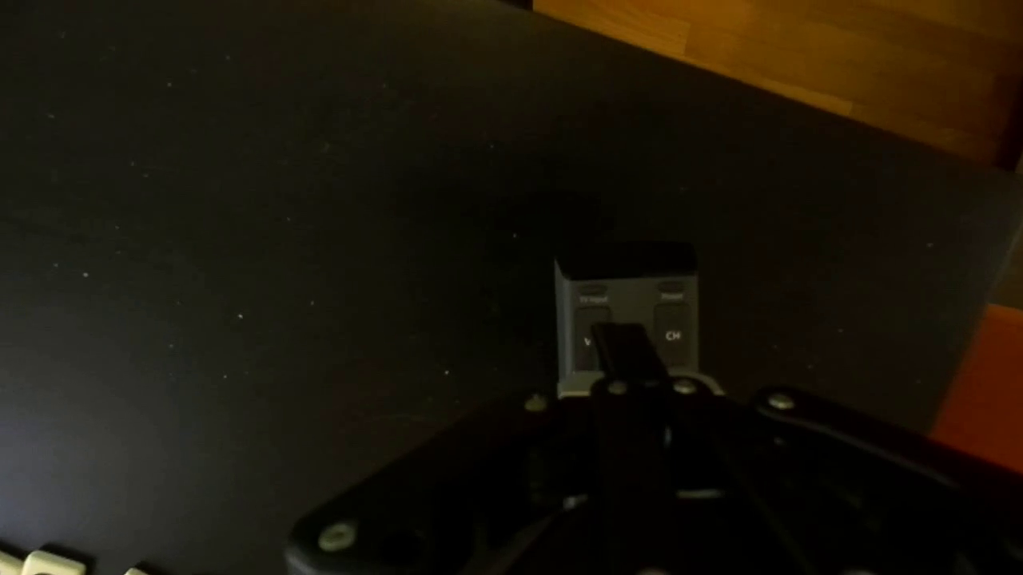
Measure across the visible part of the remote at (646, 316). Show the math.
Physical size ≈ 4.7 cm
Opposite edges: (556, 320), (697, 315)
Apparent size = √((697 - 556)² + (320 - 315)²) = 141 px
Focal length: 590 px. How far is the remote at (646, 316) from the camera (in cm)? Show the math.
Distance from the camera = focal length × physical size / apparent size = 590 × 4.7 / 141 = 19.7 cm
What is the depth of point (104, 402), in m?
0.206
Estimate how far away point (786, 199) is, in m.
0.205
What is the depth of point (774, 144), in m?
0.201
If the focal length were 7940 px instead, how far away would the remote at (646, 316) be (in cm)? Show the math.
Distance from the camera = focal length × physical size / apparent size = 7940 × 4.7 / 141 = 264.7 cm
